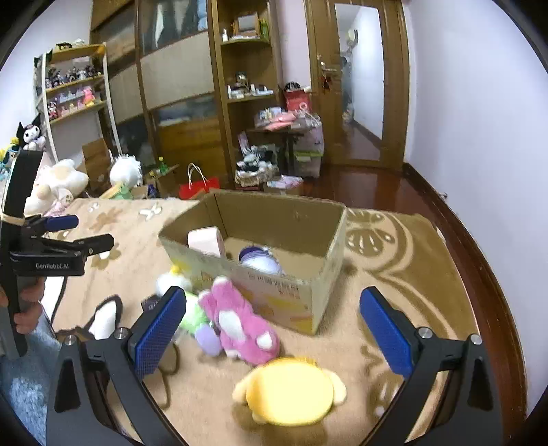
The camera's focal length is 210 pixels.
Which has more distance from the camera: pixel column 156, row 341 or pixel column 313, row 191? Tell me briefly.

Probably pixel column 313, row 191.

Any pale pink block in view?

Yes

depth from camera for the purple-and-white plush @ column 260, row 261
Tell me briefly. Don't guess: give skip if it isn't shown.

Looks like 29.5 centimeters.

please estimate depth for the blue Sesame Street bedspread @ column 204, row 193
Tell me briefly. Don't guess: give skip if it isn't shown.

skip

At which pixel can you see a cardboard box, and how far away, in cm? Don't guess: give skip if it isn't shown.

column 288, row 292, 20.5 centimeters

